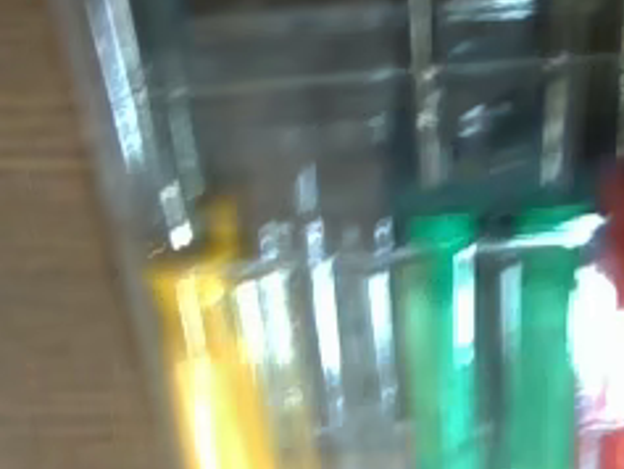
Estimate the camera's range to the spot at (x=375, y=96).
The camera is 11.0 cm from the spot at (x=375, y=96).
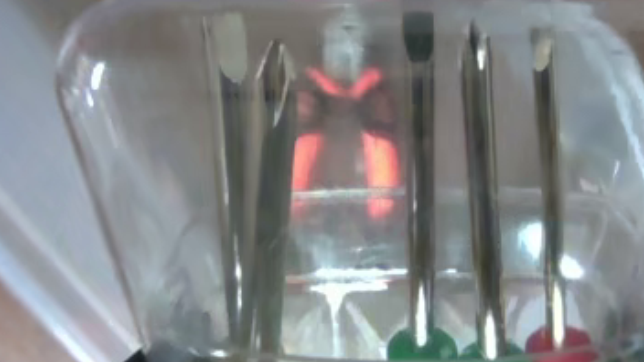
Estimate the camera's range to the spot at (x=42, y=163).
The camera is 28.5 cm from the spot at (x=42, y=163).
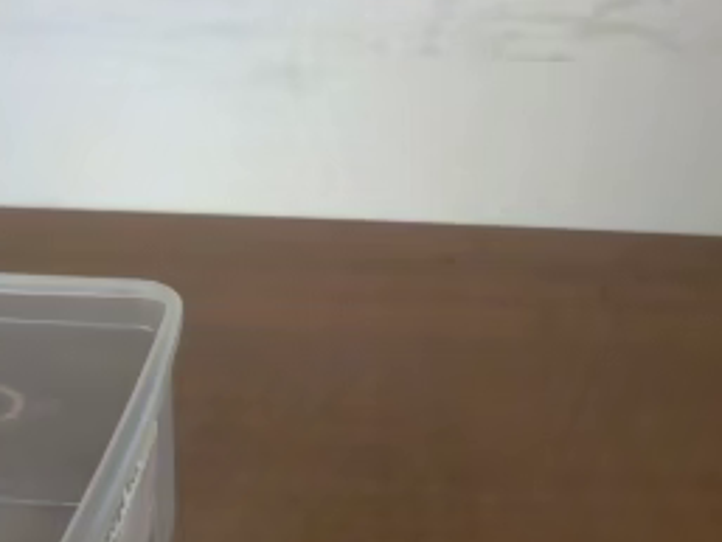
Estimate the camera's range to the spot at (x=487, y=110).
The camera is 59.0 cm from the spot at (x=487, y=110).
